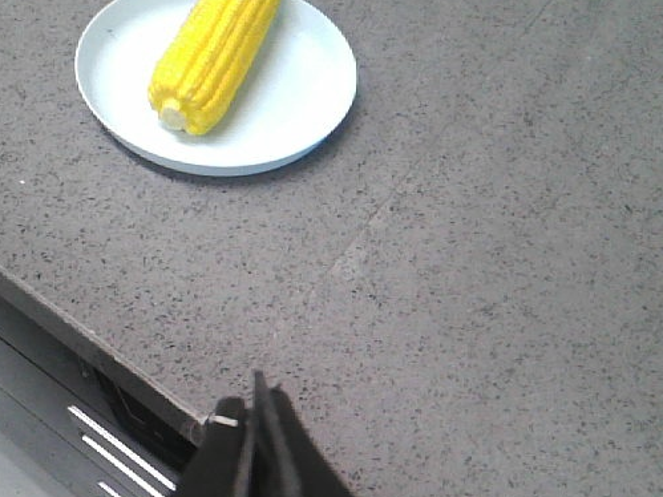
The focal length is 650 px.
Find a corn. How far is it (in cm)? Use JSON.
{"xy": [199, 75], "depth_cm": 38.3}
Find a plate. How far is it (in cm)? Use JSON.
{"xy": [296, 92], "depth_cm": 44.5}
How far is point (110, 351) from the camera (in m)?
0.331
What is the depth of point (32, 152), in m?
0.400
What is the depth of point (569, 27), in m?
0.517
